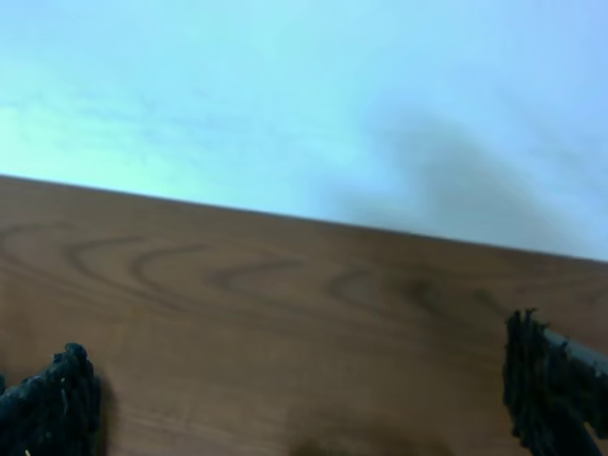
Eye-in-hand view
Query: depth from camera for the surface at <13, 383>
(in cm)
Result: About 41.2 cm
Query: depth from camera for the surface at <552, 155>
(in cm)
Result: About 39.5 cm
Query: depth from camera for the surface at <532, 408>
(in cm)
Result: About 7.9 cm
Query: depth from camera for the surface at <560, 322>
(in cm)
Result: About 46.9 cm
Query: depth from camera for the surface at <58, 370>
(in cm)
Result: About 8.3 cm
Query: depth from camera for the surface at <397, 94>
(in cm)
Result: About 36.6 cm
